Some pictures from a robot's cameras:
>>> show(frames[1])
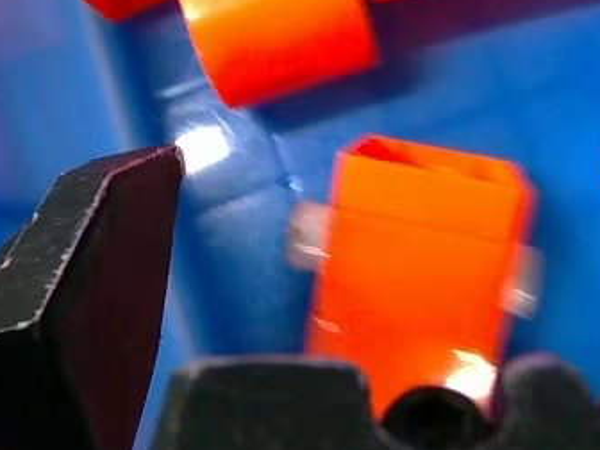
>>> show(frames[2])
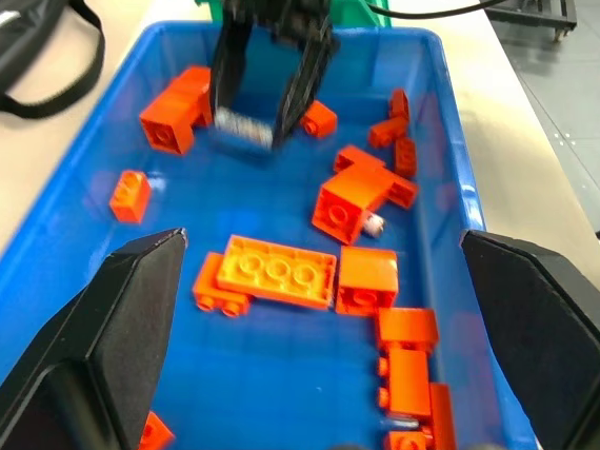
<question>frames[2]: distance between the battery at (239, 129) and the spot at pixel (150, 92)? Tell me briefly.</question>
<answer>About 8.8 centimetres apart.</answer>
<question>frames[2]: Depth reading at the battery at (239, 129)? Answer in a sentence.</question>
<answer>That's 27.6 centimetres.</answer>
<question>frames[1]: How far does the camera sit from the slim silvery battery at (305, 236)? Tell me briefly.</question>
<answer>Maybe 11.8 centimetres.</answer>
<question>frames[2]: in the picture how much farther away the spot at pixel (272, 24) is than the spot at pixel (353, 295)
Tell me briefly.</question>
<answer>Something like 3.6 centimetres.</answer>
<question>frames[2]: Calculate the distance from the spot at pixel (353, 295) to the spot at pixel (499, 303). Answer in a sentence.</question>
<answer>I'd say 13.3 centimetres.</answer>
